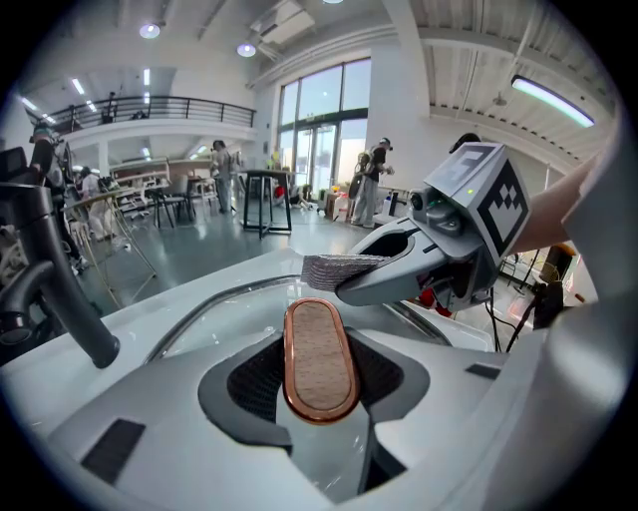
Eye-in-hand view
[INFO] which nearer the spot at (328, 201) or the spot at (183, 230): The spot at (183, 230).
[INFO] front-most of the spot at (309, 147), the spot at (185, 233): The spot at (185, 233).
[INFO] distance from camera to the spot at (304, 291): 0.7 feet.
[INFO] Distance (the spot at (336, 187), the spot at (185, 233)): 10.1 feet.
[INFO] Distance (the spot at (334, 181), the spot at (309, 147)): 4.5 feet.
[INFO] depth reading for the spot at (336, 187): 10.9 feet.
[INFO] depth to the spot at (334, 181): 12.3 feet.
